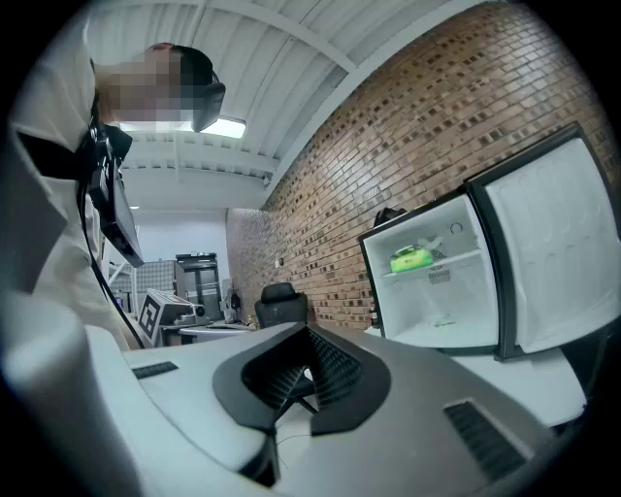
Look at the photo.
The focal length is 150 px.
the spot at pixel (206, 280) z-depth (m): 4.9
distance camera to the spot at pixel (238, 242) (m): 4.4
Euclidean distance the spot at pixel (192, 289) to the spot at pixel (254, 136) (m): 5.7
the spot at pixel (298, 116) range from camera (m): 1.4
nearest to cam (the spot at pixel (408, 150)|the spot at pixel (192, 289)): spot at pixel (408, 150)
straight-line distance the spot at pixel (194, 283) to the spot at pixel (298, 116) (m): 6.1
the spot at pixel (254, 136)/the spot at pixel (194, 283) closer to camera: spot at pixel (254, 136)
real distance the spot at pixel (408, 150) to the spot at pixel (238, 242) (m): 4.7
